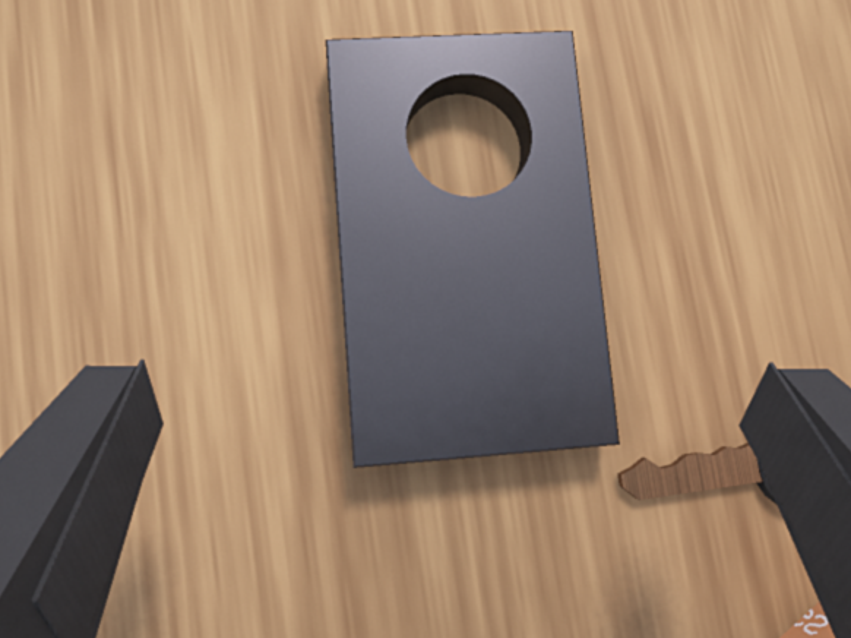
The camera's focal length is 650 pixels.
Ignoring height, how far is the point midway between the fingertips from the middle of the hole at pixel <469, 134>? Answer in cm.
5
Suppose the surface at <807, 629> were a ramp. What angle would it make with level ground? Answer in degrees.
90
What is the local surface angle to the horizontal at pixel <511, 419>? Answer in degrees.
0
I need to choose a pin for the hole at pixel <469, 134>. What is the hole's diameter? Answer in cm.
3
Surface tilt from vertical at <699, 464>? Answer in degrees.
90
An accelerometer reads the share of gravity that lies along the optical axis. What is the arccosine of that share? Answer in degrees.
8
